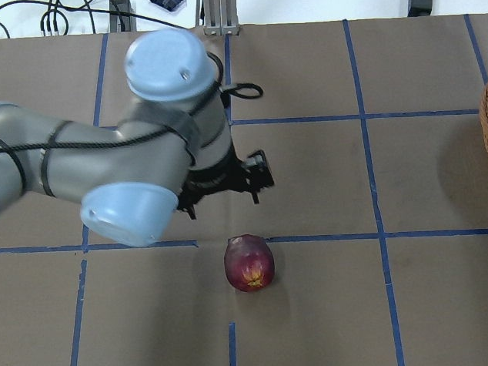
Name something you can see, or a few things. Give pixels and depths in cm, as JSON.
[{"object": "dark purple apple", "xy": [249, 263], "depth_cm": 79.0}, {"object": "aluminium frame post", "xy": [216, 4], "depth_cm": 99.9}]
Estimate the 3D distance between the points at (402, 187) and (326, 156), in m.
0.140
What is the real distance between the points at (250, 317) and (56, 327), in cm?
30.3
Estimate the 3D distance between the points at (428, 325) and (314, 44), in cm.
58.0
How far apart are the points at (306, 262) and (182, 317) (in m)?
0.218
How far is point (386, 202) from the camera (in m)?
0.901
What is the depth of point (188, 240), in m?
0.892
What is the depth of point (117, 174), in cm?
45.8
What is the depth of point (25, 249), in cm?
90.1
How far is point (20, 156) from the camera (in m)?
0.468
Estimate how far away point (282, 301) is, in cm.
83.6
